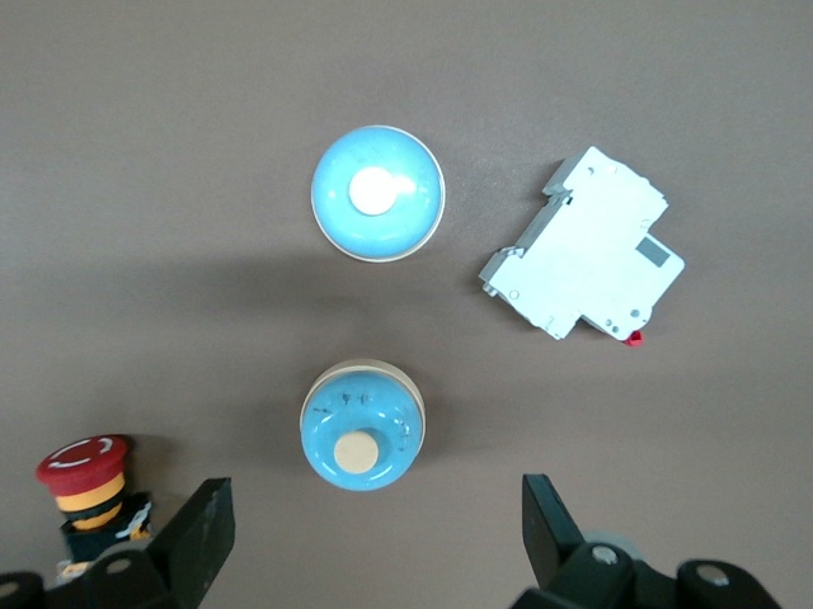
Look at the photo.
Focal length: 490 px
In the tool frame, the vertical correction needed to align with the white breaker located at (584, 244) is 8.1 cm up.
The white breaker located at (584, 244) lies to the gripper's right.
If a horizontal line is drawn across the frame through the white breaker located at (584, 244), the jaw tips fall below it.
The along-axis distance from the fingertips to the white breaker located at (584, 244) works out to 5.6 cm.
